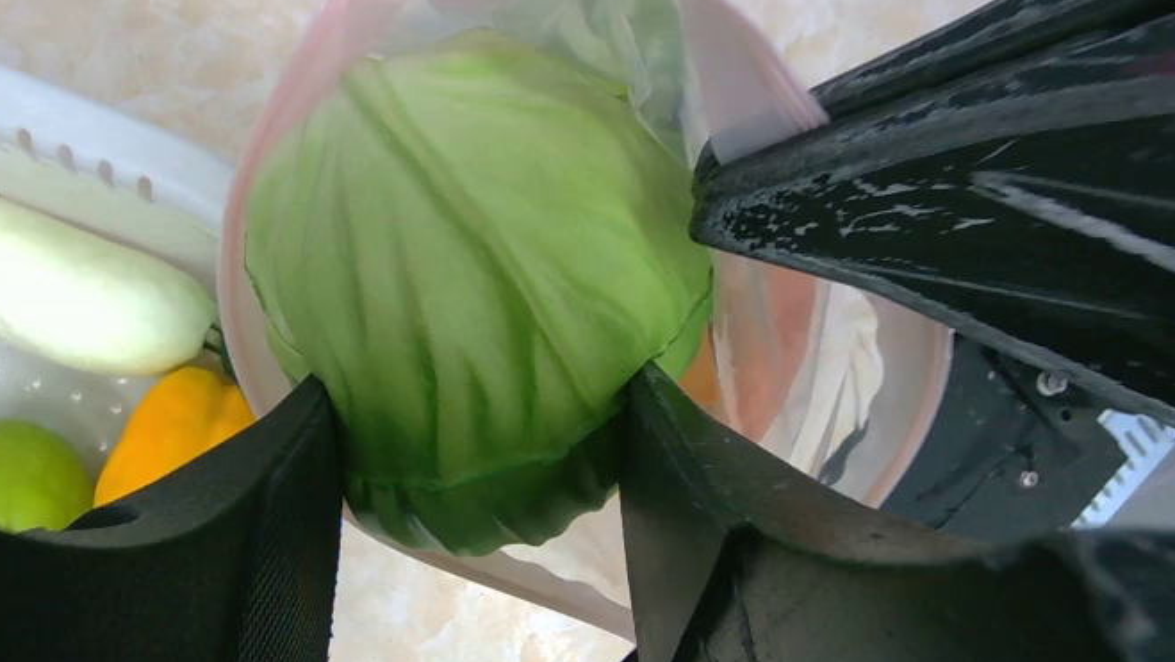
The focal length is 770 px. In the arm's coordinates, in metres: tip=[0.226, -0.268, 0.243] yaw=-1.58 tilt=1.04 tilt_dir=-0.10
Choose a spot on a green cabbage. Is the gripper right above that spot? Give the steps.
Green cabbage: at (480, 272)
Going straight down, the gripper lands at: (490, 371)
Error right in the image ≈ -0.007 m
Error up in the image ≈ 0.014 m
Image right, in the arm's axes = (cos(yaw), sin(yaw)) = (cos(-1.58), sin(-1.58)) = (-0.009, -1.000)
Image up, in the arm's axes = (-sin(yaw), cos(yaw)) = (1.000, -0.009)
Move = error right × image right + error up × image up = -0.007 × (-0.009, -1.000) + 0.014 × (1.000, -0.009) = (0.014, 0.007) m
Target = tip + move = (0.226, -0.268) + (0.014, 0.007) = (0.240, -0.261) m
Distance to move = √(0.014² + 0.007²) = 0.016 m
Lined up (within 0.02 m)? 0.016 < 0.02, so yes
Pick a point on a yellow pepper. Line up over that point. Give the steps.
Yellow pepper: at (191, 413)
Going straight down, the gripper lands at: (490, 371)
Error right in the image ≈ -0.089 m
Error up in the image ≈ -0.012 m
Image right, in the arm's axes = (cos(yaw), sin(yaw)) = (cos(-1.58), sin(-1.58)) = (-0.009, -1.000)
Image up, in the arm's axes = (-sin(yaw), cos(yaw)) = (1.000, -0.009)
Move = error right × image right + error up × image up = -0.089 × (-0.009, -1.000) + (-0.012) × (1.000, -0.009) = (-0.011, 0.089) m
Target = tip + move = (0.226, -0.268) + (-0.011, 0.089) = (0.215, -0.179) m
Distance to move = √((-0.011)² + 0.089²) = 0.090 m
Lined up before moving (within 0.02 m)? 0.090 ≥ 0.02, so no
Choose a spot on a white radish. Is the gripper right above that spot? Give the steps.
White radish: at (81, 298)
Going straight down, the gripper lands at: (490, 371)
Error right in the image ≈ -0.133 m
Error up in the image ≈ 0.031 m
Image right, in the arm's axes = (cos(yaw), sin(yaw)) = (cos(-1.58), sin(-1.58)) = (-0.009, -1.000)
Image up, in the arm's axes = (-sin(yaw), cos(yaw)) = (1.000, -0.009)
Move = error right × image right + error up × image up = -0.133 × (-0.009, -1.000) + 0.031 × (1.000, -0.009) = (0.032, 0.133) m
Target = tip + move = (0.226, -0.268) + (0.032, 0.133) = (0.258, -0.135) m
Distance to move = √(0.032² + 0.133²) = 0.137 m
Lined up (within 0.02 m)? 0.137 ≥ 0.02, so no
